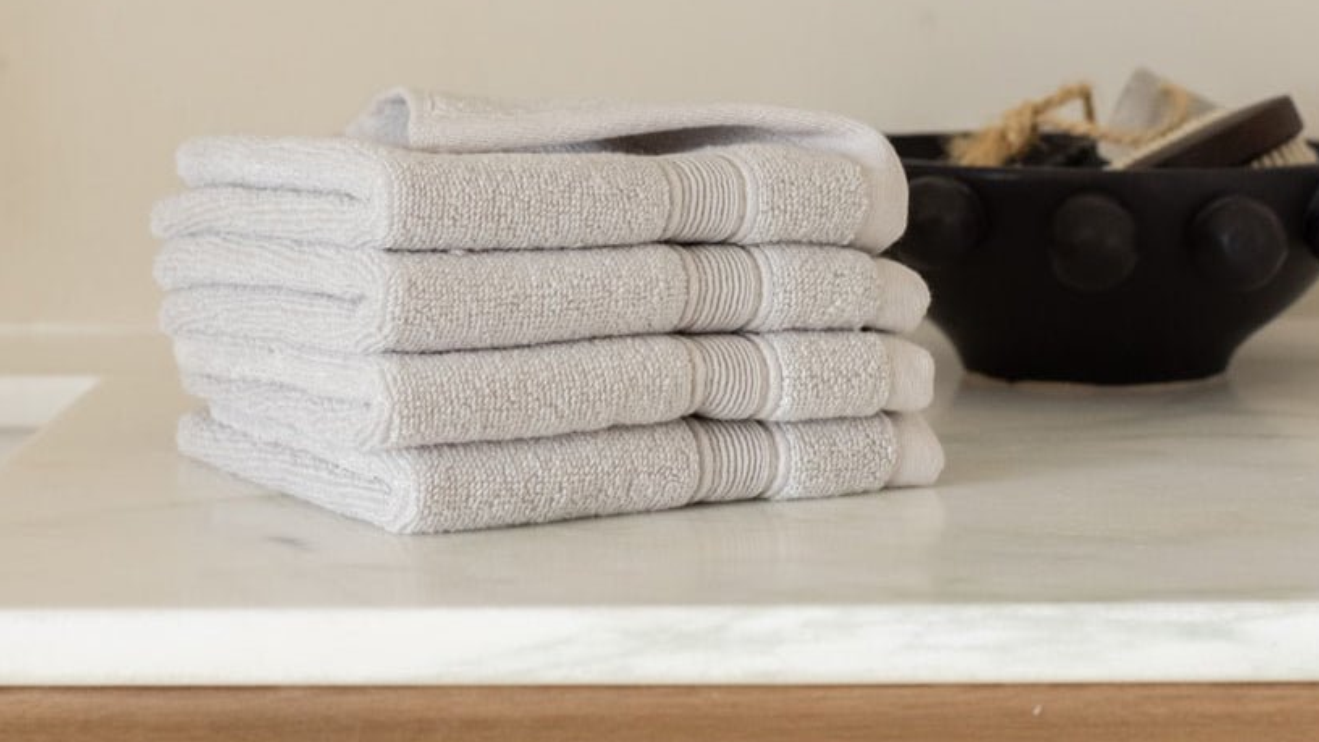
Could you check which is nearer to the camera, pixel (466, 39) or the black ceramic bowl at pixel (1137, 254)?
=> The black ceramic bowl at pixel (1137, 254), it seems.
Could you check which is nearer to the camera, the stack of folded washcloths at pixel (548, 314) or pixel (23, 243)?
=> The stack of folded washcloths at pixel (548, 314), it seems.
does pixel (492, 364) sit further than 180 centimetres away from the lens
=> No.
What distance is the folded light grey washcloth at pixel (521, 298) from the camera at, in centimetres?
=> About 100.9 centimetres from the camera.
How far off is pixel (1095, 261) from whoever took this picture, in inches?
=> It's roughly 44.5 inches from the lens.
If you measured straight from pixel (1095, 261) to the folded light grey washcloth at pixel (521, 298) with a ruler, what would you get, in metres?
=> roughly 0.204 metres
